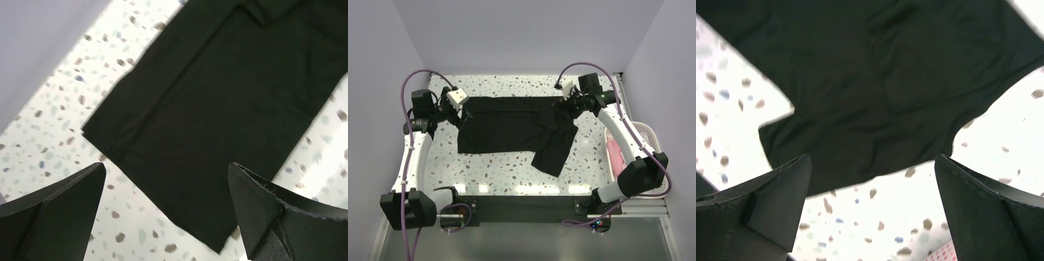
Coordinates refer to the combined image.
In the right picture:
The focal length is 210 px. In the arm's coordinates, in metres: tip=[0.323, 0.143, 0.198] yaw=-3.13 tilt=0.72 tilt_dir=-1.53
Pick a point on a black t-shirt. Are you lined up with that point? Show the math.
Black t-shirt: at (870, 81)
Where the gripper would land if lowered vertically: (876, 126)
Error right in the picture ≈ -0.009 m
Error up in the picture ≈ 0.068 m
Picture right, in the arm's axes = (cos(yaw), sin(yaw)) = (cos(-3.13), sin(-3.13)) = (-1.000, -0.012)
Picture up, in the arm's axes = (-sin(yaw), cos(yaw)) = (0.012, -1.000)
Move = error right · picture right + error up · picture up = -0.009 · (-1.000, -0.012) + 0.068 · (0.012, -1.000) = (0.010, -0.068) m
New position = tip + move = (0.323, 0.143) + (0.010, -0.068) = (0.333, 0.075) m
Distance to move = √(0.010² + (-0.068)²) = 0.069 m
Lined up (within 0.02 m)? 0.069 ≥ 0.02, so no
